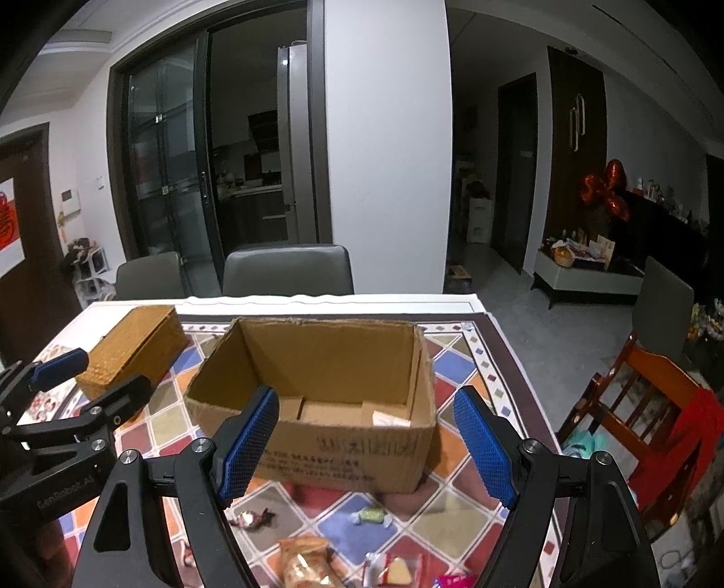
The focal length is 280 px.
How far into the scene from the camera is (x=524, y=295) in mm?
2137

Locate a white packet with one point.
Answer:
(389,419)

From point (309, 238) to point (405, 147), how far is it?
0.720m

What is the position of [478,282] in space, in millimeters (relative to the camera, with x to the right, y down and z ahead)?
(1009, -266, 2358)

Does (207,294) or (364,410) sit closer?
(364,410)

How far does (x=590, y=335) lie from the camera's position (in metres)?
1.609

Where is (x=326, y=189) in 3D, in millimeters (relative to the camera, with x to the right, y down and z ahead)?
(-188, -579, 1231)

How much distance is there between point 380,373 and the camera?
0.351 m

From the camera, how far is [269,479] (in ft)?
0.910

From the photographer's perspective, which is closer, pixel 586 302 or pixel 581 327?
pixel 581 327

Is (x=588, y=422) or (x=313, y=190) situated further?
(x=313, y=190)

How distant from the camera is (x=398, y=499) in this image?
266mm

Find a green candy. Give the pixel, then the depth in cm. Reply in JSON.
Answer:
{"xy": [371, 516], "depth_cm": 24.2}

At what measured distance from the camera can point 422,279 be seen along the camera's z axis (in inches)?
57.61

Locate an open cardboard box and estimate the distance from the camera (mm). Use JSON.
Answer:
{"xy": [344, 452], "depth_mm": 215}

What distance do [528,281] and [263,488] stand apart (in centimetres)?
267.2

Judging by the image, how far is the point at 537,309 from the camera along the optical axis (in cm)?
193.1

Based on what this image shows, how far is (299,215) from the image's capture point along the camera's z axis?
4.917ft

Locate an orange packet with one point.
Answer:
(303, 561)

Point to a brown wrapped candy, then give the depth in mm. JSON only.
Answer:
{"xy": [250, 519], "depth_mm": 224}

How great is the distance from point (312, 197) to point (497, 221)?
2.535 metres

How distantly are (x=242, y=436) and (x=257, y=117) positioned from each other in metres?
3.735

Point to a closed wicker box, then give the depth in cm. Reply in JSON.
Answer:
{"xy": [134, 351], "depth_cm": 35.4}
